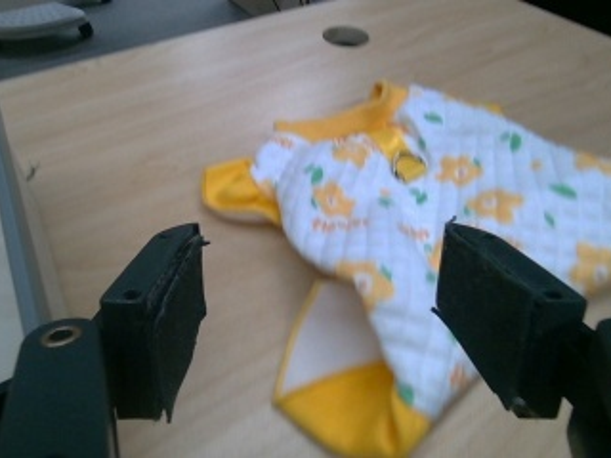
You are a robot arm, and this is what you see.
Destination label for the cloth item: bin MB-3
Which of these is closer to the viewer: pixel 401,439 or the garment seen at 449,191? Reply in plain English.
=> Weighing pixel 401,439 against the garment seen at 449,191 for camera distance, the nearer is pixel 401,439.
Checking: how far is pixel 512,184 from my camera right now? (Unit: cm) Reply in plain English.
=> The camera is separated from pixel 512,184 by 26.4 cm.
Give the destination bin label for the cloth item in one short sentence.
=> The cloth item should go in bin MB-3.
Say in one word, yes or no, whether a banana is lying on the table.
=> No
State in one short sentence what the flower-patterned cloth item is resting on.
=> The flower-patterned cloth item is on a wooden table.
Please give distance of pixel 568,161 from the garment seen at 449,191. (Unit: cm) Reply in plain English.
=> The vector from pixel 568,161 to the garment seen at 449,191 has a length of 7.5 cm.
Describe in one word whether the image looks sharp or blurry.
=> Blurry
